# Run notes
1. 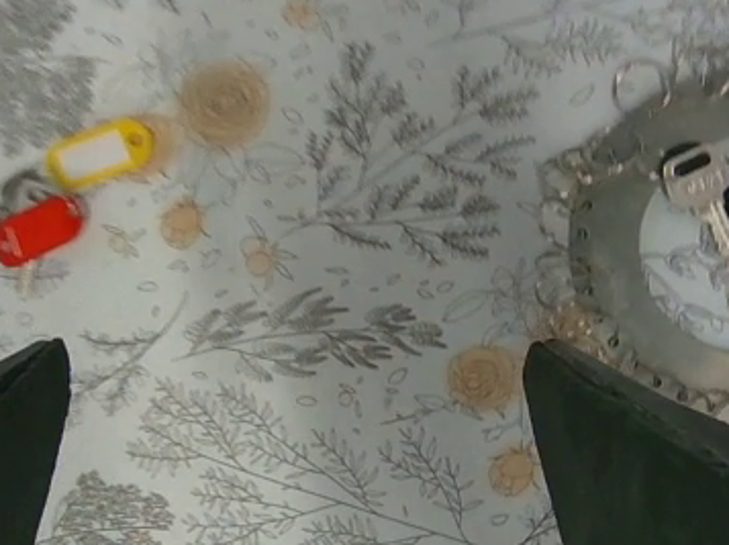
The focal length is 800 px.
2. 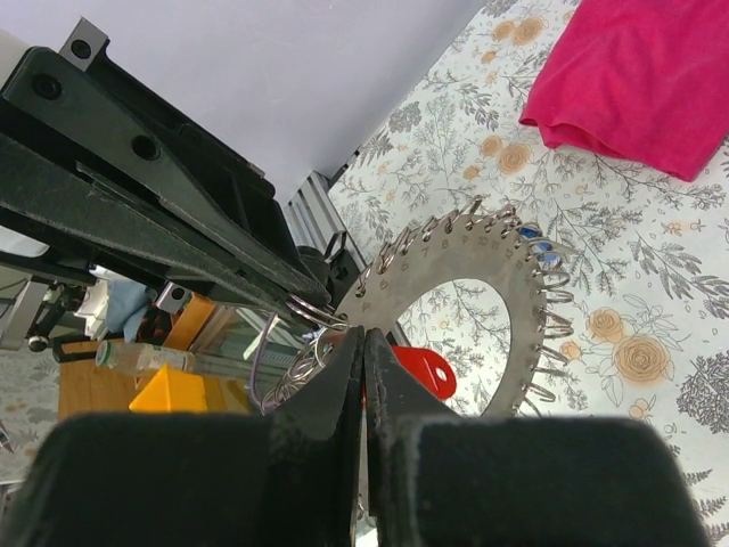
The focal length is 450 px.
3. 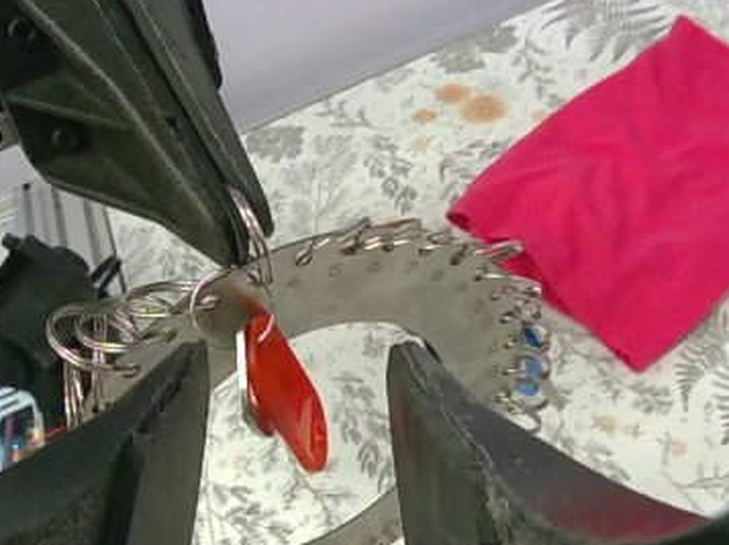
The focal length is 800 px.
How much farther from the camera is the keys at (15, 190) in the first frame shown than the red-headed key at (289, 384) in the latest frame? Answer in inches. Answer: 7.1 in.
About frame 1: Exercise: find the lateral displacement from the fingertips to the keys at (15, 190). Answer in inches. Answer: 5.1 in to the left.
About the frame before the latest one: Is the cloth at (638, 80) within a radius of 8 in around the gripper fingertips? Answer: No.
